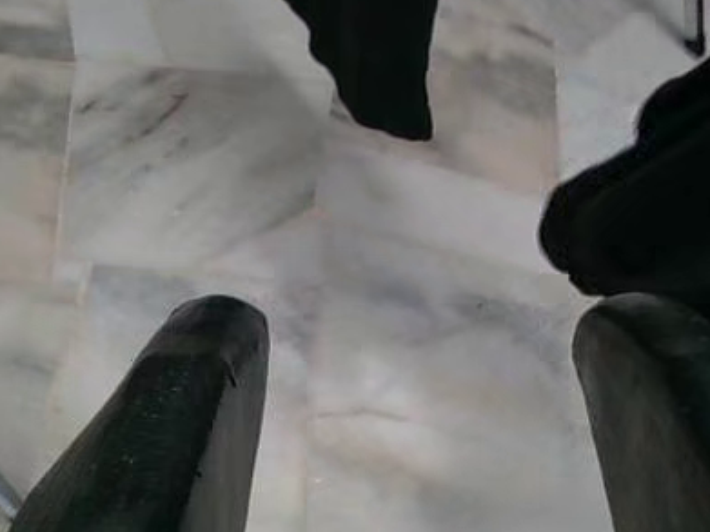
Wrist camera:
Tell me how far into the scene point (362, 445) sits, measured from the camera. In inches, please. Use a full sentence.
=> From the viewpoint of this photo, point (362, 445) is 28.9 inches away.
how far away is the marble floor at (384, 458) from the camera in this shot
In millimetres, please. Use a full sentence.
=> The marble floor at (384, 458) sits 731 millimetres from the camera.
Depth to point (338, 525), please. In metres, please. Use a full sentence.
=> From the viewpoint of this photo, point (338, 525) is 0.696 metres away.
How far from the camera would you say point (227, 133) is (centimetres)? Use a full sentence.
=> From the lens, point (227, 133) is about 89.4 centimetres away.
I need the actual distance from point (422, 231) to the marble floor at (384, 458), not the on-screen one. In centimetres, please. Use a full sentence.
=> The vector from point (422, 231) to the marble floor at (384, 458) has a length of 26.9 centimetres.
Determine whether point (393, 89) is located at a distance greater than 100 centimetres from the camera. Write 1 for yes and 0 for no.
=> 0
